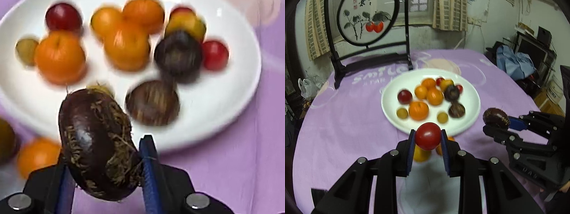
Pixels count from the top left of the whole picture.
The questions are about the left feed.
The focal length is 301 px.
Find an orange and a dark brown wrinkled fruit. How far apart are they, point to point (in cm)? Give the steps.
Orange: pixel (39, 156), depth ≈ 18.9 cm
Dark brown wrinkled fruit: pixel (100, 151), depth ≈ 9.6 cm
Gap in the image plane ≈ 5.3 cm
Depth gap = 18.9 − 9.6 = 9.3 cm
Straight-line distance = √(gap in the image plane² + depth gap²) = √(5.3² + 9.3²) = 10.7 cm
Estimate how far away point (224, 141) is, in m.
0.223
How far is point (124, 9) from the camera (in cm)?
30.7
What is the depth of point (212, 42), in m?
0.259
